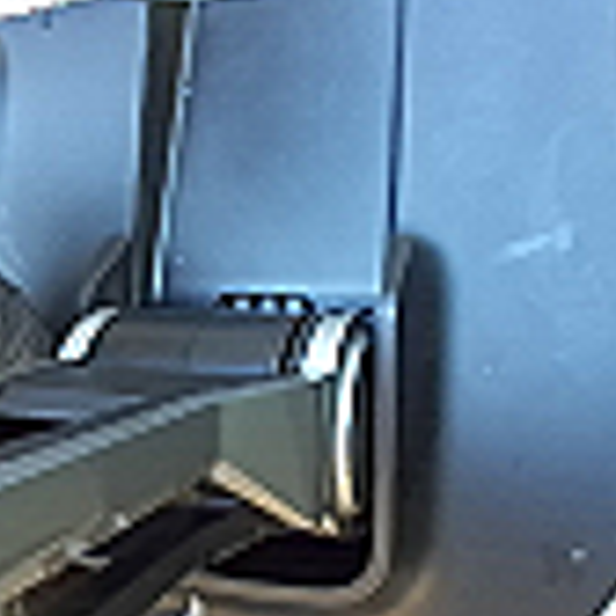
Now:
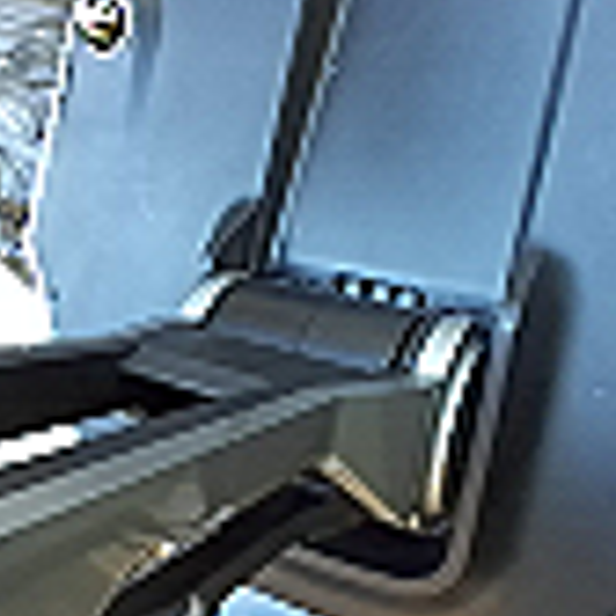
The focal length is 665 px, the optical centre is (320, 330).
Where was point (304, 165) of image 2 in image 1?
[172, 192]
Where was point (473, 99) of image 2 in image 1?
[324, 106]
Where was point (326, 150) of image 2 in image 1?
[192, 175]
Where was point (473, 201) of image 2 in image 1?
[340, 203]
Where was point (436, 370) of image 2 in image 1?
[324, 363]
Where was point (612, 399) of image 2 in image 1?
[499, 370]
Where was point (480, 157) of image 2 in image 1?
[340, 160]
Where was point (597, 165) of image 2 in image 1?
[447, 151]
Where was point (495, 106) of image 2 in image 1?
[345, 110]
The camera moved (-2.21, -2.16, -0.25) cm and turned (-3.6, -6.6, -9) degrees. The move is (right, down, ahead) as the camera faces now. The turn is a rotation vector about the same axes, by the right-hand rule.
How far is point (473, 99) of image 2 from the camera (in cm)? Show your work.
Same point in image 1: (324, 106)
Lens distortion: small
Without the rotation = (324, 106) rotated by (3.6, 6.6, 9) degrees = (441, 66)
Shift in y = 66 - 99 = -33 px
Pixels from centre = 66 - 330 = -264 px
Depth = (focal length * move down - pixels from centre * move ahead) / shift = (665 * (-2.16) - (-264) * (-0.25)) / (-33) = (-1436.4 - 66) / (-33) = -1502.4 / (-33) = 45.5 cm
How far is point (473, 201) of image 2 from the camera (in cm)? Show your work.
Same point in image 1: (340, 203)
Lens distortion: small
Without the rotation = (340, 203) rotated by (3.6, 6.6, 9) degrees = (441, 168)
Shift in y = 168 - 201 = -33 px
Pixels from centre = 168 - 330 = -162 px
Depth = (focal length * move down - pixels from centre * move ahead) / shift = (665 * (-2.16) - (-162) * (-0.25)) / (-33) = (-1436.4 - 40.5) / (-33) = -1476.9 / (-33) = 44.8 cm
